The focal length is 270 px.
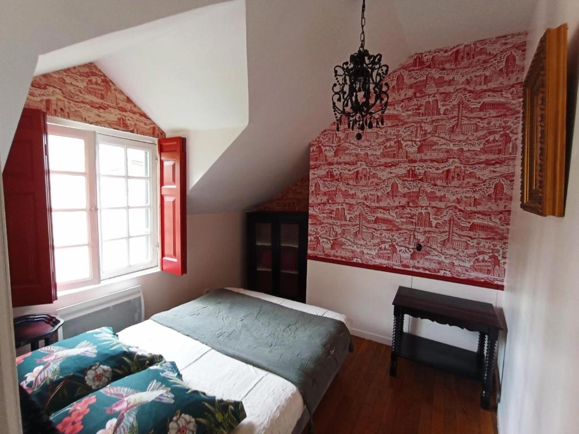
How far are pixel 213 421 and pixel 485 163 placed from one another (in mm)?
2760

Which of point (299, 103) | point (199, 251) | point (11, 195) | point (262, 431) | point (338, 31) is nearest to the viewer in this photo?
point (262, 431)

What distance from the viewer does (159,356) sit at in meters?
1.56

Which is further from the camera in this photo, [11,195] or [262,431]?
[11,195]

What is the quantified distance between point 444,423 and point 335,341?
0.92m

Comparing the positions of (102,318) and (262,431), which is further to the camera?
(102,318)

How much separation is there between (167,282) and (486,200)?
127 inches

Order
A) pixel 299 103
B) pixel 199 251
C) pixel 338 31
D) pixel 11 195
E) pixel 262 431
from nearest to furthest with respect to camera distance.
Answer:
pixel 262 431 < pixel 11 195 < pixel 338 31 < pixel 299 103 < pixel 199 251

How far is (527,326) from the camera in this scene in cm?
140

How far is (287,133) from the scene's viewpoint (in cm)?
270

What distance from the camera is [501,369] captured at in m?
2.09

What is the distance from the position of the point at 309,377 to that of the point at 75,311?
6.15 ft

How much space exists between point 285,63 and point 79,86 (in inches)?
61.8

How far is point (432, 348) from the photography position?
2.51 m

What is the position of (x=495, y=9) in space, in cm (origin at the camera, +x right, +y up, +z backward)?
(150, 151, -200)

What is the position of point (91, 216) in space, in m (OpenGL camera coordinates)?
(-1.65, 0.00, -2.29)

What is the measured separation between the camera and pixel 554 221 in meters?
1.06

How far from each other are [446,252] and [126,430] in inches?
105

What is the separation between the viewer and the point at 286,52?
1888mm

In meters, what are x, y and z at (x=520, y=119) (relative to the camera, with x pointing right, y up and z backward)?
(1.92, 0.81, -2.28)

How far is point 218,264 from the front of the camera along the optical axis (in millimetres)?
3684

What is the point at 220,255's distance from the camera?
370cm

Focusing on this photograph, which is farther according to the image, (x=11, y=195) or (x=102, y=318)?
(x=102, y=318)
